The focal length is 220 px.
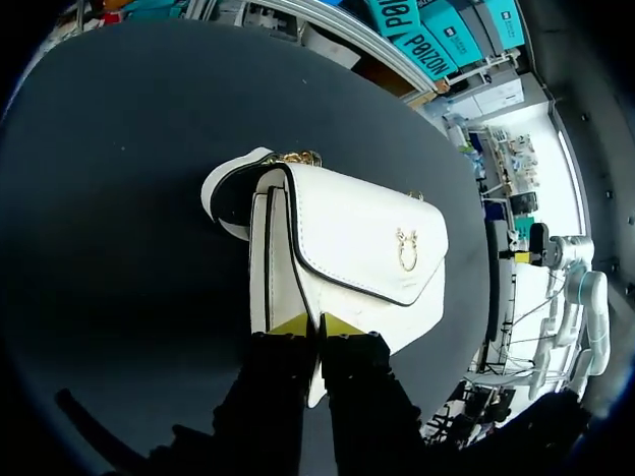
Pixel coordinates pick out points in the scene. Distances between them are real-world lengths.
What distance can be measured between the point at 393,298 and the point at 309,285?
58mm

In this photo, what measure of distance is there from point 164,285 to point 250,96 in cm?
18.5

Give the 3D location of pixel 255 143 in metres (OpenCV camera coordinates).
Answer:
(-0.054, -0.082, 0.170)

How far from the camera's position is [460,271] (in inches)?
16.09

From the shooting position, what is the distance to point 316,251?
0.10 meters

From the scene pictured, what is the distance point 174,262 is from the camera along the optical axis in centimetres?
12.4

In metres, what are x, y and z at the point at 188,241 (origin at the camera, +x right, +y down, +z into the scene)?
(-0.090, 0.002, 0.131)

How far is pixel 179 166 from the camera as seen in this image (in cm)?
13.1

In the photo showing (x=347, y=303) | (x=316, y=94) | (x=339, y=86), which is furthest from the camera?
(x=339, y=86)

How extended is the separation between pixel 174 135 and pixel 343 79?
10.17 inches

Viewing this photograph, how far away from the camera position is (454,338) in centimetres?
36.9

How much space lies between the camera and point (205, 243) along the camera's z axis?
0.14 metres

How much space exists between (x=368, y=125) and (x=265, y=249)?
0.25 m

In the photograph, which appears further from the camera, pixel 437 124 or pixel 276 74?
pixel 437 124

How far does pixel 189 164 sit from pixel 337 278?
134 mm

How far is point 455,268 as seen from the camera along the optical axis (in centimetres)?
39.0

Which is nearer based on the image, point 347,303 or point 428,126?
point 347,303

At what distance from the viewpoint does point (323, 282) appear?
106mm

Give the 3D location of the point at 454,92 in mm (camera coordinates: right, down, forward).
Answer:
(2453, -2610, 2596)

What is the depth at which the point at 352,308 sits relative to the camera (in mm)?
120

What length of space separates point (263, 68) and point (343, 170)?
155 millimetres

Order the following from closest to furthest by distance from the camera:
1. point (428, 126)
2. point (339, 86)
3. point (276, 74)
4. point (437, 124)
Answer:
point (276, 74)
point (339, 86)
point (428, 126)
point (437, 124)
